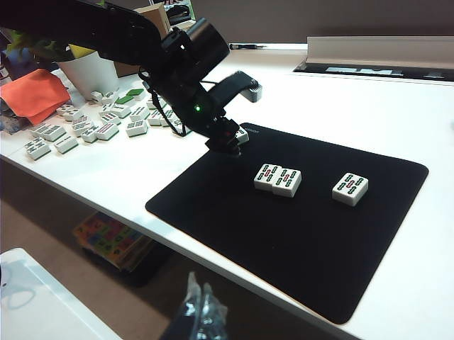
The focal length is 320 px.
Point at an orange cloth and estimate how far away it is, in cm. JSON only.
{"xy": [35, 95], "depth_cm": 92.6}
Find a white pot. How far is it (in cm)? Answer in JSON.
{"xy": [92, 74], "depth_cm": 93.4}
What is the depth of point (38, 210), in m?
1.860
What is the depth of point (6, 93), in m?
0.897
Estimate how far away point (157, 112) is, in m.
0.792
